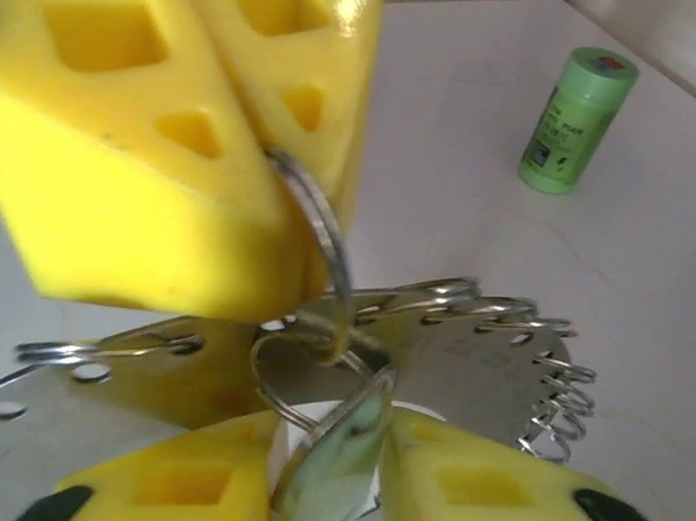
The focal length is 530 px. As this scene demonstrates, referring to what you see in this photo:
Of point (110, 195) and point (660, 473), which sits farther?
point (660, 473)

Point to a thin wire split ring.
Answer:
(318,223)

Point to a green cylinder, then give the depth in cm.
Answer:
(576, 119), 39.4 cm

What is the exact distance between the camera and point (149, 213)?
4.8cm

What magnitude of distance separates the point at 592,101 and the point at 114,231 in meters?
0.401

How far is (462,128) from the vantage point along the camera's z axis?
1.627 feet

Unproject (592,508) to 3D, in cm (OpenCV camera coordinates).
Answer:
(2.8, 2.8, 6.2)

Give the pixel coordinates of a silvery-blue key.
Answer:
(349, 473)

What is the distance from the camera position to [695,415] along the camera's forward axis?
0.324m

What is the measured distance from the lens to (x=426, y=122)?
497 mm

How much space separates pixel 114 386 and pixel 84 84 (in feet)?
0.166

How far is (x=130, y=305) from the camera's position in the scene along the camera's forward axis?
2.24 inches

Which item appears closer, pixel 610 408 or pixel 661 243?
pixel 610 408

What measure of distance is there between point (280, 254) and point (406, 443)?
0.136ft

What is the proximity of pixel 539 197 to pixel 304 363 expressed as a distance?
0.394 metres

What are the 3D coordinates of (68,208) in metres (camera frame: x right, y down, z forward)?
(-0.027, -0.005, 0.050)

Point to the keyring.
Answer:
(491,358)

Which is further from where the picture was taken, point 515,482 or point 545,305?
point 545,305

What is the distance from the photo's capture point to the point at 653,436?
1.020 ft

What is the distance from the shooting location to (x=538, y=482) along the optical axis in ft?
0.221

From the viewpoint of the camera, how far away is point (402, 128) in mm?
484
